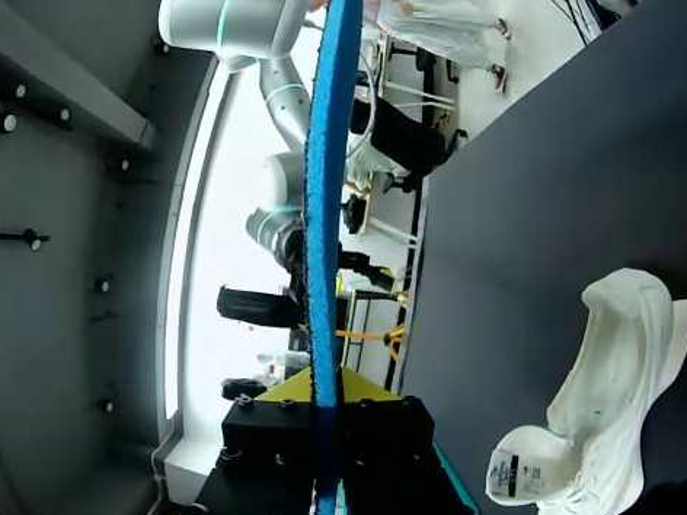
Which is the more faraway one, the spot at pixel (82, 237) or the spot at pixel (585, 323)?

the spot at pixel (82, 237)

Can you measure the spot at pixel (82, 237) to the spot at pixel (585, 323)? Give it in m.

3.4 meters

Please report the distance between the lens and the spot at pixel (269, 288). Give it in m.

3.2 meters

